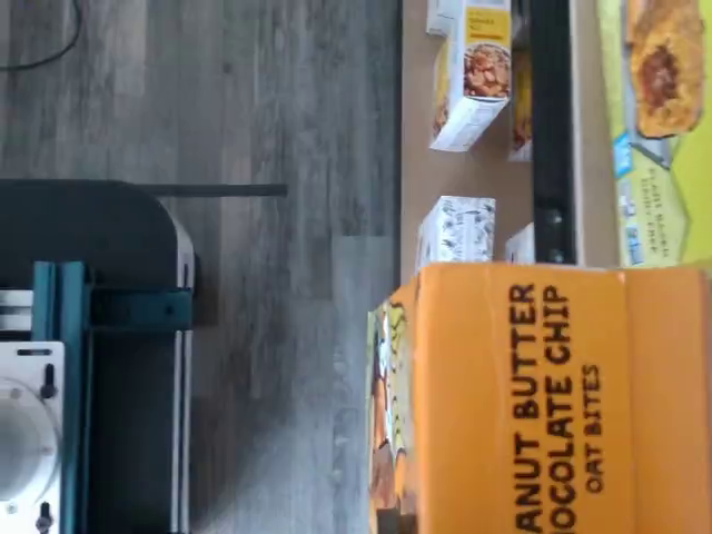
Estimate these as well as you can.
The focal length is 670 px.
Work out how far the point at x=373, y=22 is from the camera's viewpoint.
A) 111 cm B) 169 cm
A
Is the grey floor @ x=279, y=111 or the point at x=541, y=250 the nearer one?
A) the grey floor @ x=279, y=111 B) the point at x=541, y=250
B
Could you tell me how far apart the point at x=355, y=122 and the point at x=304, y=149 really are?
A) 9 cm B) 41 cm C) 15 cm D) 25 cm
A
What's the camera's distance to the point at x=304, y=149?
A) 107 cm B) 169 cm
A
